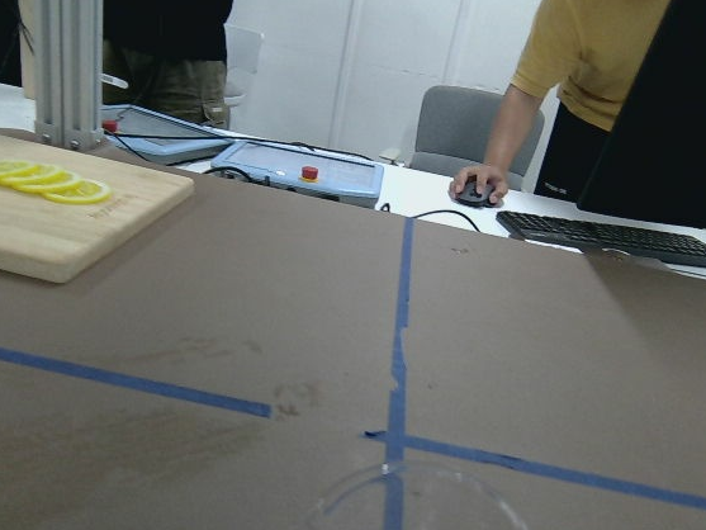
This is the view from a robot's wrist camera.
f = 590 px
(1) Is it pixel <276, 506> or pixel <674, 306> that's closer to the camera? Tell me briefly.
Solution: Pixel <276, 506>, I think.
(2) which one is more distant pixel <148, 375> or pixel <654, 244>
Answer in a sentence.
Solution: Pixel <654, 244> is the more distant one.
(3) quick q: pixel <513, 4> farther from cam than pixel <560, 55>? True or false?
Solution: True
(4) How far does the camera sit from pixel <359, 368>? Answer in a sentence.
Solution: Its depth is about 0.383 m.
